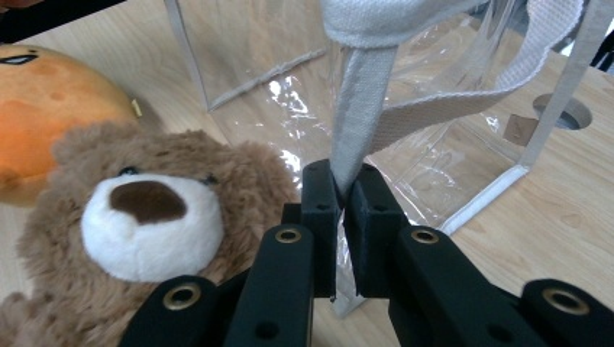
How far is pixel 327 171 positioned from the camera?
0.10m

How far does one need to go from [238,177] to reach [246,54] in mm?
245

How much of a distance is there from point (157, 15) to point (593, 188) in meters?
0.56

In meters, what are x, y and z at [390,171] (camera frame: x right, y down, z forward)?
(0.074, -0.002, 0.277)

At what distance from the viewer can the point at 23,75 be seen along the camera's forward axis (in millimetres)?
232

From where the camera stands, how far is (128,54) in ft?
1.34

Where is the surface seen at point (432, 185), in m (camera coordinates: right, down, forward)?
(0.106, 0.011, 0.266)

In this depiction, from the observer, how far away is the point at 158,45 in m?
0.41

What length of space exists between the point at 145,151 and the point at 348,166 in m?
0.12

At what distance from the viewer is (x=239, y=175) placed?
0.18 m

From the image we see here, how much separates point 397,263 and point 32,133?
0.840 feet

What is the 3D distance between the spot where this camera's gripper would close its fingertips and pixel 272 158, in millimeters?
115

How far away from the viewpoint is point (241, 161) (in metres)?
0.19

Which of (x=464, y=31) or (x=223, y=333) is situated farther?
(x=464, y=31)

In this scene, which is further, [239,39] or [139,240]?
[239,39]

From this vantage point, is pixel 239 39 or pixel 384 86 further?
pixel 239 39

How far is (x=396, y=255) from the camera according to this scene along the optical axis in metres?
0.07

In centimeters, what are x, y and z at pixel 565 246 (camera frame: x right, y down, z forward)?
(19.1, 5.4, 23.1)

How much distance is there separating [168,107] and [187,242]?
0.25m

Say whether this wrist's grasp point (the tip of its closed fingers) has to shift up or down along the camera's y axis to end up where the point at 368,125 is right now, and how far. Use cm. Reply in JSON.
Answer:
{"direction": "up", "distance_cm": 2.0}

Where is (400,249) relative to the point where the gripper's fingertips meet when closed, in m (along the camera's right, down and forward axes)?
(0.012, 0.011, -0.042)

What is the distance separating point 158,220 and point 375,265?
10.1 cm

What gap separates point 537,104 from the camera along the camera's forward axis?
310mm

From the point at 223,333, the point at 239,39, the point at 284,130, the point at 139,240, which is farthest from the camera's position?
the point at 239,39

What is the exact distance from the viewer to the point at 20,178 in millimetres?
211

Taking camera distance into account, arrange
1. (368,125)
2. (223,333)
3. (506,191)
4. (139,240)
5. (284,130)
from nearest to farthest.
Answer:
(223,333)
(368,125)
(139,240)
(506,191)
(284,130)

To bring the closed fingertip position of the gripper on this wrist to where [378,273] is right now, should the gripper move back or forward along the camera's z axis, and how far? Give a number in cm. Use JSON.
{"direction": "back", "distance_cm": 3.2}
